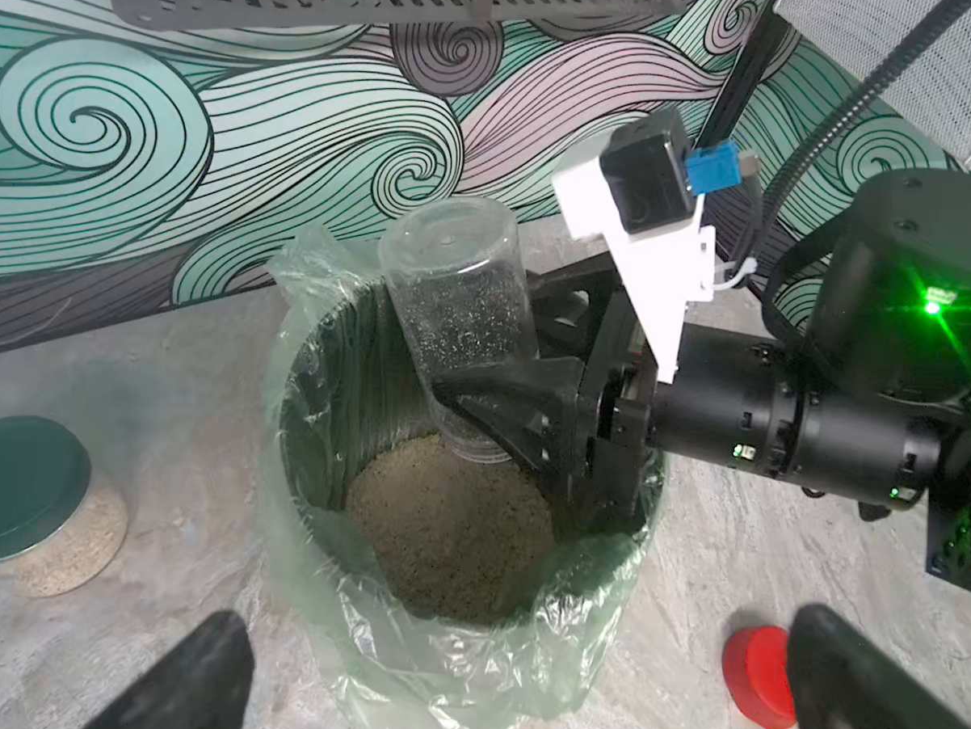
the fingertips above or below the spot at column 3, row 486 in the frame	below
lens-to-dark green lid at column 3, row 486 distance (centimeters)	33
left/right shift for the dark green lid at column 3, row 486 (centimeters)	left: 32
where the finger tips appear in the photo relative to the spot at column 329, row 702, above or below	above
